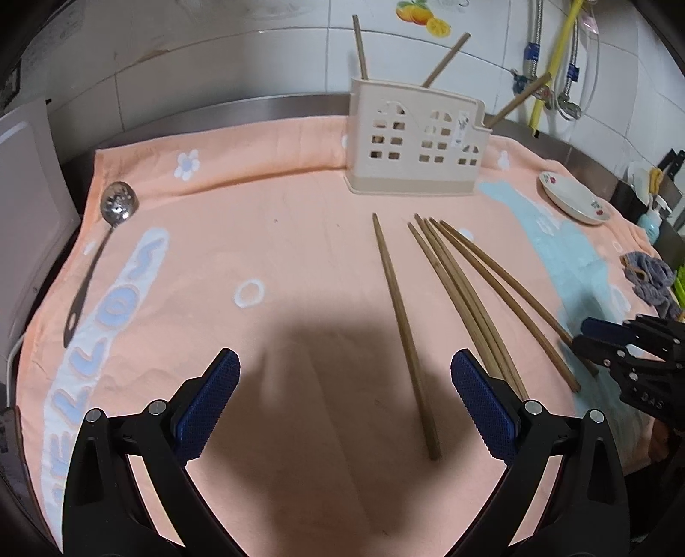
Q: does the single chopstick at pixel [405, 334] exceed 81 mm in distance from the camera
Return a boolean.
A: True
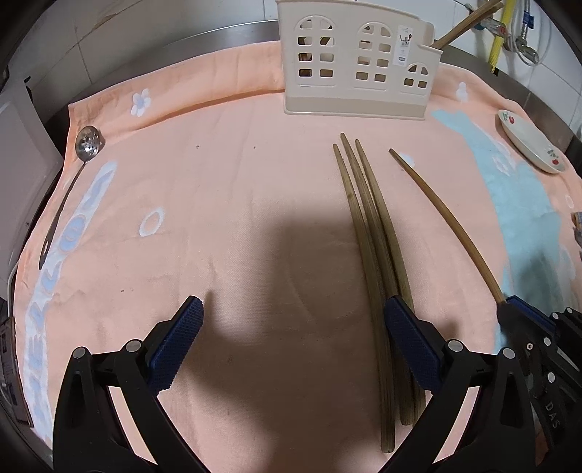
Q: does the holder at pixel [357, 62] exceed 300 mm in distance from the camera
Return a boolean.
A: False
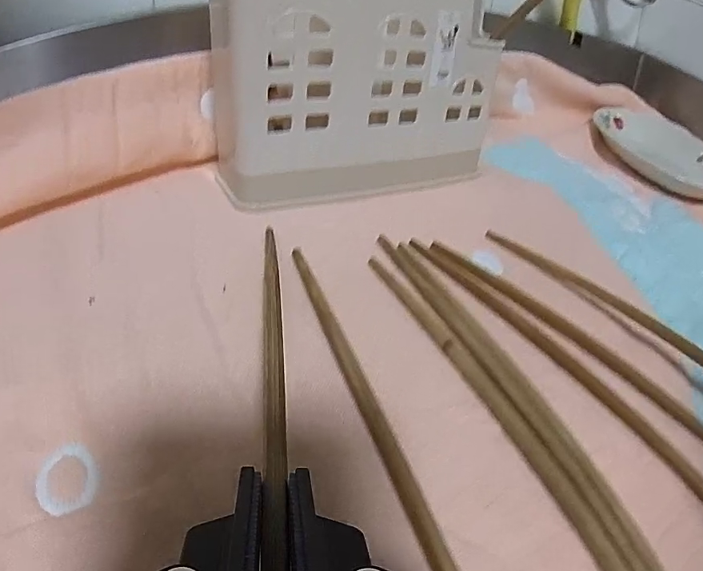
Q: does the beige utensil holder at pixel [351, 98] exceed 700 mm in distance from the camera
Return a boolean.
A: False
